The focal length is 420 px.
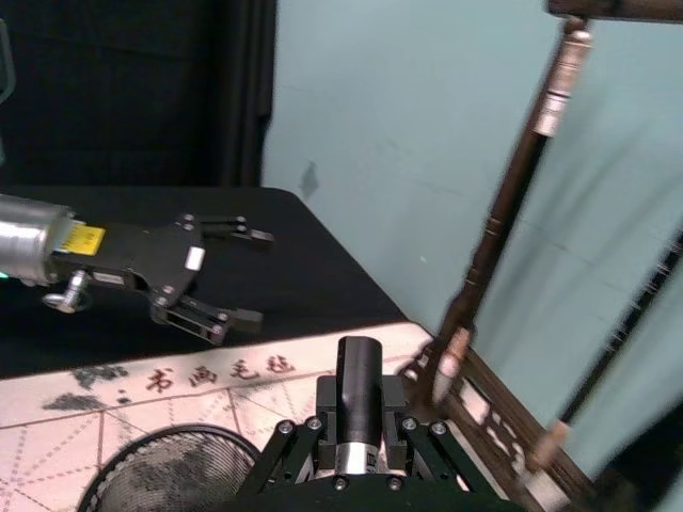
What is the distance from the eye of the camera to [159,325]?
0.431 m

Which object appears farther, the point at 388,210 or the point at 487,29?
the point at 388,210

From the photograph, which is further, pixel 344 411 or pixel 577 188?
pixel 577 188

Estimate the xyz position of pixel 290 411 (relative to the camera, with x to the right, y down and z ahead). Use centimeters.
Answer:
(-4.2, 13.6, 36.9)

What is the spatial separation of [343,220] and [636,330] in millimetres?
506

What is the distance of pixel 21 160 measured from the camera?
0.764m

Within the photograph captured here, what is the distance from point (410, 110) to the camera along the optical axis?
508 millimetres

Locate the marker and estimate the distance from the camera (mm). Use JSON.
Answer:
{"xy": [358, 373], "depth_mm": 160}

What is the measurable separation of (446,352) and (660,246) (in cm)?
16.4

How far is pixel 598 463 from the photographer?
335 millimetres

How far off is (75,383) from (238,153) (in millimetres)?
684

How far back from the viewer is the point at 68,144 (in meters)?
0.793

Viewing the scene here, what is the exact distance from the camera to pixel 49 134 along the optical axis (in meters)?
0.768

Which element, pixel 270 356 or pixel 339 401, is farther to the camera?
pixel 270 356

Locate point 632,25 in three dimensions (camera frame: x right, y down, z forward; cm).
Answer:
(20.8, -16.4, 29.6)

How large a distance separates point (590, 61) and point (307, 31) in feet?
1.751

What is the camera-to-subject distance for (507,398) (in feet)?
0.920

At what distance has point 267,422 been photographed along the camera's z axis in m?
0.354
